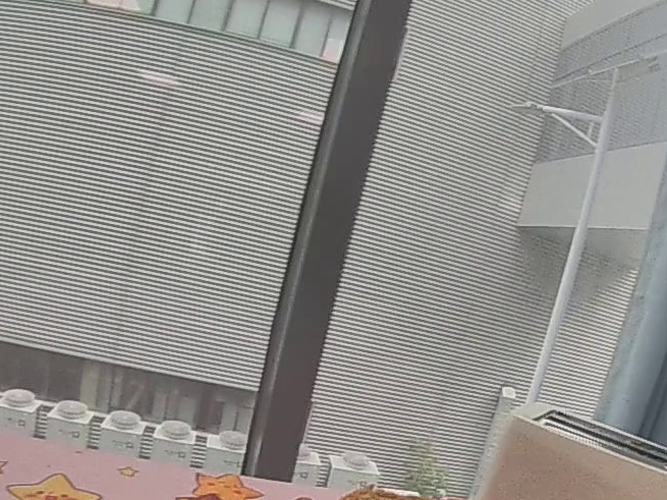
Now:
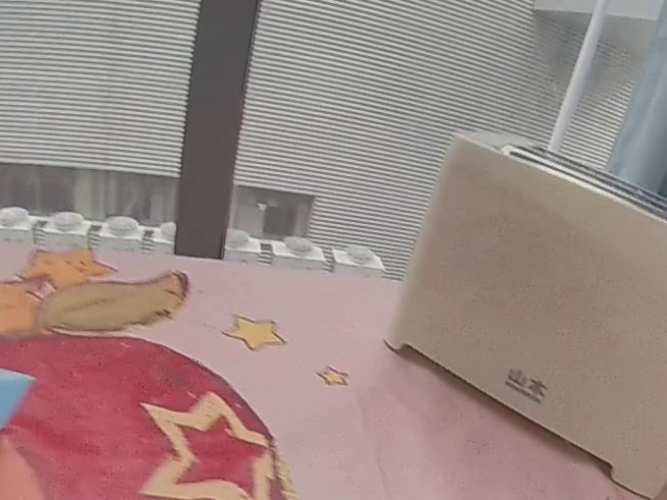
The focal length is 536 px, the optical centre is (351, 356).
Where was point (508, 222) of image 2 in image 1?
[547, 469]
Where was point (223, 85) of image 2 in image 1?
[307, 340]
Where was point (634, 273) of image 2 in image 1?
[628, 497]
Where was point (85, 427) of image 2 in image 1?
out of view
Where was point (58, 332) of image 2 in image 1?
out of view
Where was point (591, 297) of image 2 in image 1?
out of view
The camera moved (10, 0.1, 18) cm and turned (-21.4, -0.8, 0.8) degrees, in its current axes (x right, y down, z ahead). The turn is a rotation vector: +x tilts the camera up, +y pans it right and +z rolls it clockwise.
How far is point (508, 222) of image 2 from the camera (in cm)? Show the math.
In image 1: (547, 469)
Lens distortion: too large to triangulate
Depth by eye ≈ 31.4 cm
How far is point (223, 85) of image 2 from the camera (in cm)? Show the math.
In image 1: (307, 340)
Lens distortion: too large to triangulate
Depth by eye ≈ 62.4 cm
